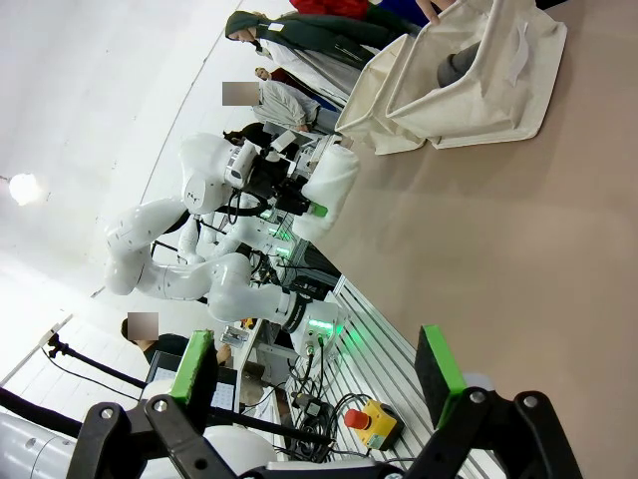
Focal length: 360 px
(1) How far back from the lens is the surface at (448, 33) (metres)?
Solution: 0.571 metres.
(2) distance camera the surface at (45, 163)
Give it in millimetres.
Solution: 3609 millimetres.
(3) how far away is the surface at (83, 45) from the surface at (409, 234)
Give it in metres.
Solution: 4.978 metres.
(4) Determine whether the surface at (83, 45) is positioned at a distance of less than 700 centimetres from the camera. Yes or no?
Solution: Yes.
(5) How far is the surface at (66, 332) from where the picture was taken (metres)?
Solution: 2.814 metres.
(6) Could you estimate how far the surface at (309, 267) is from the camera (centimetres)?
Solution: 212.9 centimetres.
